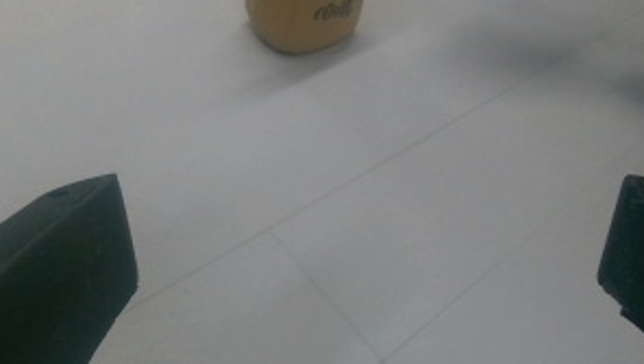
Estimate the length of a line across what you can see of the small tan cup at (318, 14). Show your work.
Real span ≈ 7.9 cm
Endpoints: (249, 14), (360, 14)
Span in pixels = 360 - 249 = 111 px
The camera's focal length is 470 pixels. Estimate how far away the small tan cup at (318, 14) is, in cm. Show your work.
Depth = focal length × real span / span in pixels = 470 × 7.9 / 111 = 33.5 cm
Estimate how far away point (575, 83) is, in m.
0.370
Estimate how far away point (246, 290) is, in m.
0.235
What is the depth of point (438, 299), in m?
0.247
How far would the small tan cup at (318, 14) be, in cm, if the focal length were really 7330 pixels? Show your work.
Depth = focal length × real span / span in pixels = 7330 × 7.9 / 111 = 521.7 cm
